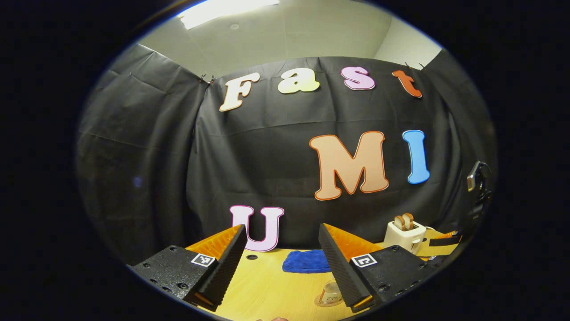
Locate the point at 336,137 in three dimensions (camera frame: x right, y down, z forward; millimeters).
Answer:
(219, -123, 576)

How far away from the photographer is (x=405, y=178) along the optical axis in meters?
0.521

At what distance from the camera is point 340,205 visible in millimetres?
555

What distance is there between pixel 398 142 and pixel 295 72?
0.731 m

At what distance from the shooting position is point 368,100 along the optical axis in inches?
23.61

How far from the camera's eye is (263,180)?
0.649 metres

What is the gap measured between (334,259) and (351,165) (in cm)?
53.0

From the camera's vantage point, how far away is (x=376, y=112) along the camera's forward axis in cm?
58.6

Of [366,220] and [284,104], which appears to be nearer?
[366,220]

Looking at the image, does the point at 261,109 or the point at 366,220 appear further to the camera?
the point at 261,109

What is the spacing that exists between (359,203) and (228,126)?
791 mm

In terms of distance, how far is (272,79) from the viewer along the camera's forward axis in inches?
28.49

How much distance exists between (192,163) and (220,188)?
9.42 inches

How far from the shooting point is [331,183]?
1.846ft

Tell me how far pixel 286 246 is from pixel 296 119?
2.361ft

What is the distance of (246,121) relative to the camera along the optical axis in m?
0.709

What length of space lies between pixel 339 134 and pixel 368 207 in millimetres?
392

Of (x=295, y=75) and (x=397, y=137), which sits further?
(x=295, y=75)

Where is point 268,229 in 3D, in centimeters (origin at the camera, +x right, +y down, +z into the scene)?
(-7.7, 35.0, 58.8)

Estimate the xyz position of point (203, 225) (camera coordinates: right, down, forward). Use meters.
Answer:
(-0.482, 0.419, 0.658)

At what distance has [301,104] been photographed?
26.06 inches
